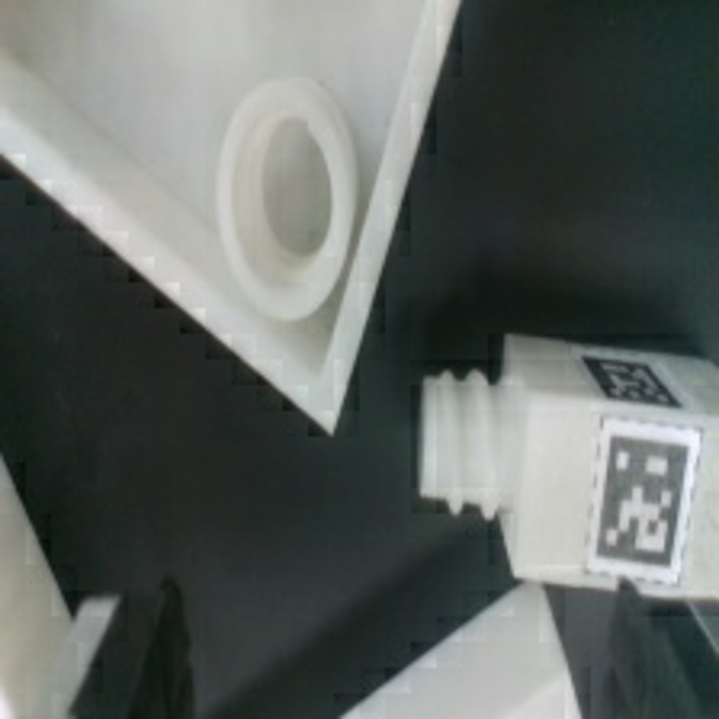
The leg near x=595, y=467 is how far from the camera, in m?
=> 0.131 m
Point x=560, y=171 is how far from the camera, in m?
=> 0.148 m
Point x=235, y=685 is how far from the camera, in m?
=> 0.177 m
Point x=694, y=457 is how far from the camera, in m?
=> 0.130 m
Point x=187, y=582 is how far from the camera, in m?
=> 0.172 m
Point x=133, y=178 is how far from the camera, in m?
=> 0.149 m
